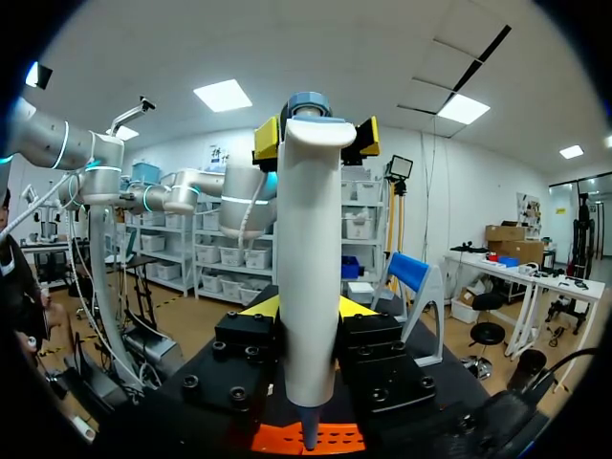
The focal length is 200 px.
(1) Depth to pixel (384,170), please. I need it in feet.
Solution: 6.8
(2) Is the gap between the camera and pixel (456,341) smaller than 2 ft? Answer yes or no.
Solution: No
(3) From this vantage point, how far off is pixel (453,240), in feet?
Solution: 8.3
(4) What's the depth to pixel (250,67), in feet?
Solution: 5.0
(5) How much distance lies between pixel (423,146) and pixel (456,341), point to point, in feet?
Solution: 8.9
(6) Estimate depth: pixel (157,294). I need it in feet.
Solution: 7.1
